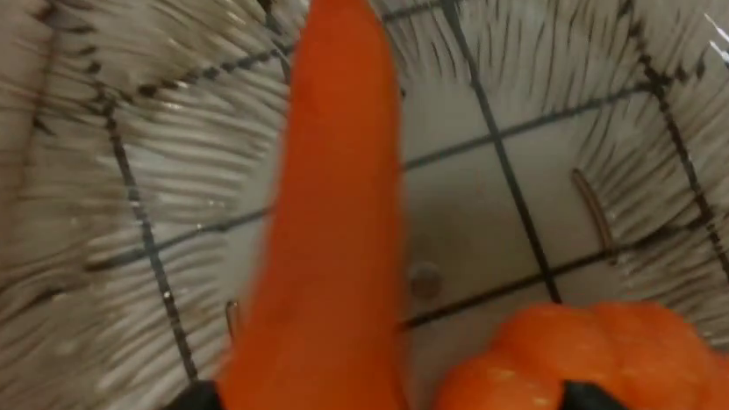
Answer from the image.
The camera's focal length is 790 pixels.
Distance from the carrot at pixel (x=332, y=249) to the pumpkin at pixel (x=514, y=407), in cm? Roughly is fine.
About 5 centimetres.
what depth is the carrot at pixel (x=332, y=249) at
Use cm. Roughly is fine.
About 17 centimetres.
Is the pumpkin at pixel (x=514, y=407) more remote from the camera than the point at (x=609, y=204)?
No.
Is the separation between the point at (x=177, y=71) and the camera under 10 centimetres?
No.
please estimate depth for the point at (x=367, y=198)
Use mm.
About 179 millimetres.
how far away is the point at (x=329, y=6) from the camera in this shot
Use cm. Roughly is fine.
About 21 centimetres.
